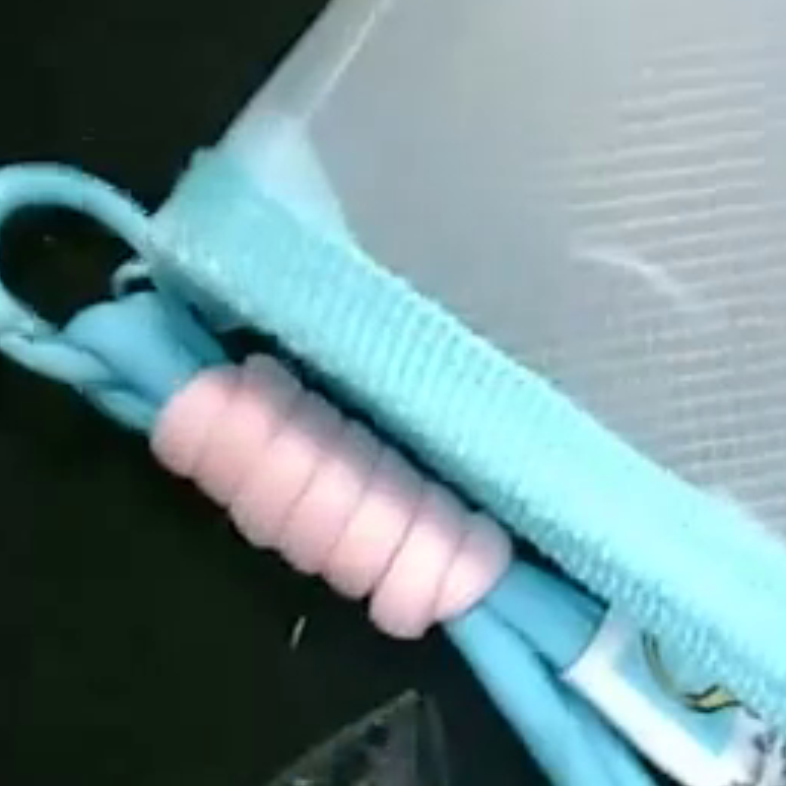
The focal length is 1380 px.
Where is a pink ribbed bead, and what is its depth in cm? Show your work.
Position in the image: (330, 495)
Endpoints: (180, 391), (469, 605)
Apparent size = √((469 − 180)² + (605 − 391)²) = 360 px
Actual size ≈ 3.5 cm
Depth = focal length × actual size / apparent size = 1380 × 3.5 / 360 = 13.4 cm
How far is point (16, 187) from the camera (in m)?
0.135
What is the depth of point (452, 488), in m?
0.140
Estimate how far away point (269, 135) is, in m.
0.136
